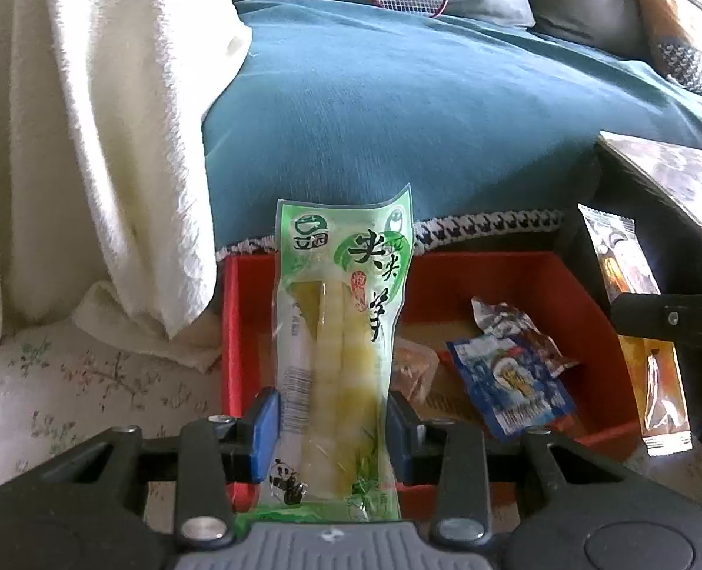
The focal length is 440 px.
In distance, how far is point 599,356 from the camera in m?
0.303

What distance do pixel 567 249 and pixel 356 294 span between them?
365 millimetres

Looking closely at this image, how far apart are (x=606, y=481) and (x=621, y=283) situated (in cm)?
13.4

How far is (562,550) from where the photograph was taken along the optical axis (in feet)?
0.166

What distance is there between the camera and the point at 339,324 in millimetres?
154

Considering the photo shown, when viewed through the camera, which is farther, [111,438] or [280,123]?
[280,123]

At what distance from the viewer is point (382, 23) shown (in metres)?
0.572

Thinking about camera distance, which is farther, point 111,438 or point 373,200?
point 373,200

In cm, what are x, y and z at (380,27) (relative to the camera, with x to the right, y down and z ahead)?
(4.5, -36.6, 54.7)

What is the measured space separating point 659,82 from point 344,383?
1.056 meters

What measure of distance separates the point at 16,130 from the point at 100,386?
7.31 inches

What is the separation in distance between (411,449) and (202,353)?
0.782 ft

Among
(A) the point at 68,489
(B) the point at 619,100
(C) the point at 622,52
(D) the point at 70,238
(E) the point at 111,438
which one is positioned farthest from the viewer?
(C) the point at 622,52

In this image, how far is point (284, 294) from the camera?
0.160 meters

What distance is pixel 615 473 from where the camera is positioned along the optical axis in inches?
2.78

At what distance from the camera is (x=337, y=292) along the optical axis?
156mm

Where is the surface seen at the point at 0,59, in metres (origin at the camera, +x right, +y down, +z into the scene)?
(-0.192, -0.128, 0.159)

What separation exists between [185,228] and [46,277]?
148 mm

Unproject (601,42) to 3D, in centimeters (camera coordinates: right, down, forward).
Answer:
(69.1, -66.3, 91.8)

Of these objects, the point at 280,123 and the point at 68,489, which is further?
the point at 280,123

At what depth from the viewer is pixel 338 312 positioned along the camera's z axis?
0.509ft

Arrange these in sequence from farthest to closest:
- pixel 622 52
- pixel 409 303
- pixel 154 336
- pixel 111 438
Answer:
pixel 622 52, pixel 409 303, pixel 154 336, pixel 111 438

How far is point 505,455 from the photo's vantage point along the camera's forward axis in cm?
9.0
